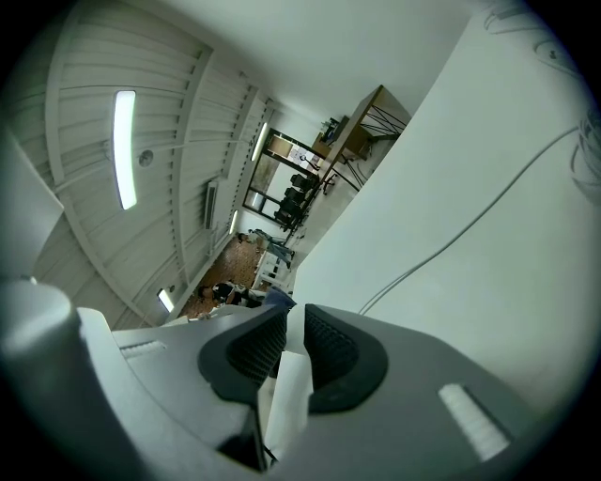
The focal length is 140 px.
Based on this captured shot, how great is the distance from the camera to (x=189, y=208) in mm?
2765

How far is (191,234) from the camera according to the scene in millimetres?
3293

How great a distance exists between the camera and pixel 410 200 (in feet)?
0.606

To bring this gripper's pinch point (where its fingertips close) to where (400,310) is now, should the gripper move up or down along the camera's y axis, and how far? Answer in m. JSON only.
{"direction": "down", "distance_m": 0.031}

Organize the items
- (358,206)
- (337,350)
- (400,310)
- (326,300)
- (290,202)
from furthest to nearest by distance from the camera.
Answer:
1. (290,202)
2. (358,206)
3. (326,300)
4. (400,310)
5. (337,350)

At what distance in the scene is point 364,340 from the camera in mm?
65

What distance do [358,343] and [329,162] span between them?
1488 mm

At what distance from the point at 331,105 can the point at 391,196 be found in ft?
8.210

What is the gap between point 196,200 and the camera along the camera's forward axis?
2949mm

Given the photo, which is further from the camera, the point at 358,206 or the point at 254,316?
the point at 358,206

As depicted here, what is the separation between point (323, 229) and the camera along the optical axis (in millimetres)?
2835

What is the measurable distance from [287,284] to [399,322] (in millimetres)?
3361

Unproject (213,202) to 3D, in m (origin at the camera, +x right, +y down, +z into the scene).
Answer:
(-2.082, -0.836, 3.151)

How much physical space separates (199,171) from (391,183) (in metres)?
3.474

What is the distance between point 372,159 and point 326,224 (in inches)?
57.28

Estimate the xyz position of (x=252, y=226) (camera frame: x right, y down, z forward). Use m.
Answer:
(-1.626, -0.336, 4.868)

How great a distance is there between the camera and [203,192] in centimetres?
305.8

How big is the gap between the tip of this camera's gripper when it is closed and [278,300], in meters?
0.121

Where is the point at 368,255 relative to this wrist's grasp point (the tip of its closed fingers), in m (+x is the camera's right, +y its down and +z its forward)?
(0.131, -0.020, 0.127)

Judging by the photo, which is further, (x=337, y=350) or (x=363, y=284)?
(x=363, y=284)

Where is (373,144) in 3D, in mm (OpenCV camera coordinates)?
(1359, -1670, 2130)

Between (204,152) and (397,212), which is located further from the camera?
(204,152)

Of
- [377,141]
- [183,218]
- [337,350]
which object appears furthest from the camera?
[183,218]

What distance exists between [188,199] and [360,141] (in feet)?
12.009

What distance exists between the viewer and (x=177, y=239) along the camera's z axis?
2.621m

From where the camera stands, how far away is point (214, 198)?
122.09 inches

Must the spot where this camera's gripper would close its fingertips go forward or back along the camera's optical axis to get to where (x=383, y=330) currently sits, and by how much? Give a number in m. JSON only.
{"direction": "back", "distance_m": 0.039}
